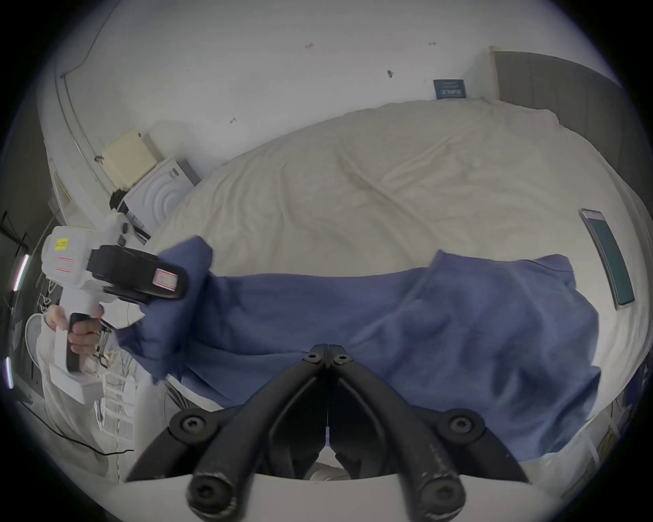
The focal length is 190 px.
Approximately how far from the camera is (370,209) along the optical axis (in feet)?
0.844

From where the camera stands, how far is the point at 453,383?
9.6 centimetres

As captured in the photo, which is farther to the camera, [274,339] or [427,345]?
[274,339]

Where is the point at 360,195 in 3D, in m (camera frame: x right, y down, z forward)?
(0.052, -0.101, 0.285)

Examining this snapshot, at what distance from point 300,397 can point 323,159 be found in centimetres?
46.9

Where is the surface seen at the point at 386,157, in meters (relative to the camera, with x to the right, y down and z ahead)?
(0.118, -0.204, 0.331)

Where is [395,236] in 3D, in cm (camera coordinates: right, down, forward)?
(8.0, -2.9, 21.4)

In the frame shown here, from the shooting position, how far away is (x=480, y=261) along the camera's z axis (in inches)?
5.47

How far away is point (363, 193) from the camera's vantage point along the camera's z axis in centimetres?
28.5

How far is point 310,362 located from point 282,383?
0.79 inches

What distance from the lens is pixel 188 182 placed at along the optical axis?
48.29 inches

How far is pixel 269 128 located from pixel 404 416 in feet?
4.392

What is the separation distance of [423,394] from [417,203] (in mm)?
221

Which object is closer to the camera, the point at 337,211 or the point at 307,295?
the point at 307,295

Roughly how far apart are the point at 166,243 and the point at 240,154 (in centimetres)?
91.4

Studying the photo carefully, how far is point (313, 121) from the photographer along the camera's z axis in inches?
36.09

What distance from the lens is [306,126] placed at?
900 mm

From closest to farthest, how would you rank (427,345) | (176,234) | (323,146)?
(427,345) < (323,146) < (176,234)

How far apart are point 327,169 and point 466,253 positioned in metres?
0.319

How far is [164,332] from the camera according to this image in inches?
5.41

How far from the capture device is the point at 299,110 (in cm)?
87.5

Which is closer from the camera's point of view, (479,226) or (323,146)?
(479,226)

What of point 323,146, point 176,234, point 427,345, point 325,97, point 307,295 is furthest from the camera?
point 325,97
